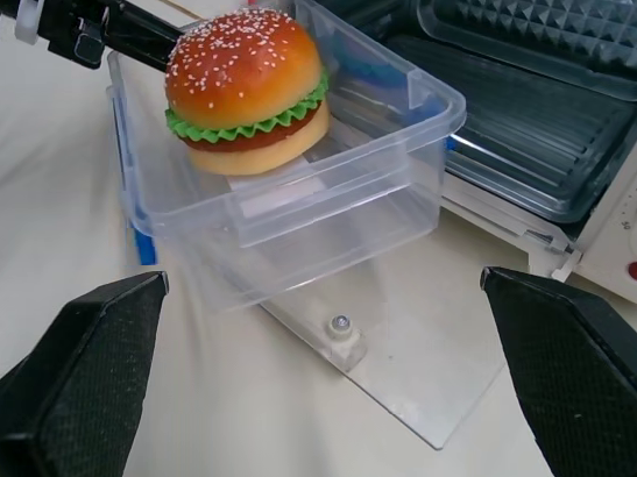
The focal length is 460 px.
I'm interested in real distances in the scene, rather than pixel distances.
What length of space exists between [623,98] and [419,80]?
0.707 feet

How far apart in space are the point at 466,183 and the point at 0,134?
40.7cm

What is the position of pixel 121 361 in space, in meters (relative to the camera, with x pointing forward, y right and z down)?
(0.076, -0.033, 0.021)

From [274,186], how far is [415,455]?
0.138 metres

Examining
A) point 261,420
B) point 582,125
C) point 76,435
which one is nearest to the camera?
point 76,435

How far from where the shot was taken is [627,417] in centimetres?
6.1

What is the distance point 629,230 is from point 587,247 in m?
0.024

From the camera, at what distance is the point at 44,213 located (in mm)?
339

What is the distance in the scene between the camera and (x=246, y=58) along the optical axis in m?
0.221

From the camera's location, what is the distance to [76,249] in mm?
312

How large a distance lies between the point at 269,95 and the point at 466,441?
0.187 metres

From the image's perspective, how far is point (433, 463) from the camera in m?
0.207

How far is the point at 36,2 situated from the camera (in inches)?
9.86

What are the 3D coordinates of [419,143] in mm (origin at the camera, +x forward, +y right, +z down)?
(192, 42, -39)

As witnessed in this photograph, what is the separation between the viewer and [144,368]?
0.290ft

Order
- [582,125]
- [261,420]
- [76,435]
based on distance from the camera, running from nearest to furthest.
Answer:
[76,435] < [261,420] < [582,125]

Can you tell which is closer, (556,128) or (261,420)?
(261,420)

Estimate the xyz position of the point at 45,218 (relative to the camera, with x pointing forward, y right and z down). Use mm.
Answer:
(335, -203, -15)

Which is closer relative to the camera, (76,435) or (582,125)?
(76,435)

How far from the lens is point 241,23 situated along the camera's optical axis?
0.236 meters

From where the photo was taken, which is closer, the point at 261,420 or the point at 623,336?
the point at 623,336

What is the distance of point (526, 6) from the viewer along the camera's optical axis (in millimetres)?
385
